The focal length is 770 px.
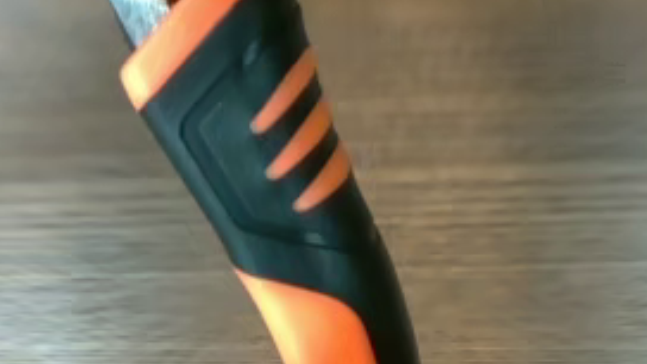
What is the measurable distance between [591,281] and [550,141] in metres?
0.03

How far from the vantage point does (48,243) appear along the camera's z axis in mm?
137

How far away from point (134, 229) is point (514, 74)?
6.8cm

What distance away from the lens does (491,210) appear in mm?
126

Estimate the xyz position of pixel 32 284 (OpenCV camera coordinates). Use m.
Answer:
(-0.051, 0.018, 0.140)

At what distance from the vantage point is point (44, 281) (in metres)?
0.14

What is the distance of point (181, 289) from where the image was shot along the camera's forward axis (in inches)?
5.43

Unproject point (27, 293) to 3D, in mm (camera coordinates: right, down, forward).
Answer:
(-52, 20, 141)

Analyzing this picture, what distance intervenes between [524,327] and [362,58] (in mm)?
56

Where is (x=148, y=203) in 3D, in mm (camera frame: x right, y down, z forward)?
(-29, 3, 132)

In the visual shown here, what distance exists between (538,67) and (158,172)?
0.209ft

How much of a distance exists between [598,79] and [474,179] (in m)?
0.03

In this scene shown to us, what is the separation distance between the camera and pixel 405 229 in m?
0.13

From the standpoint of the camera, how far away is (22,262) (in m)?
0.14

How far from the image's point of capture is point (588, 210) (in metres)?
0.12

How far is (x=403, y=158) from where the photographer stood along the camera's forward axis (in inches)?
4.89

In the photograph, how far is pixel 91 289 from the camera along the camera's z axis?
0.14m

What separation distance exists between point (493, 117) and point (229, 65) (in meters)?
0.07
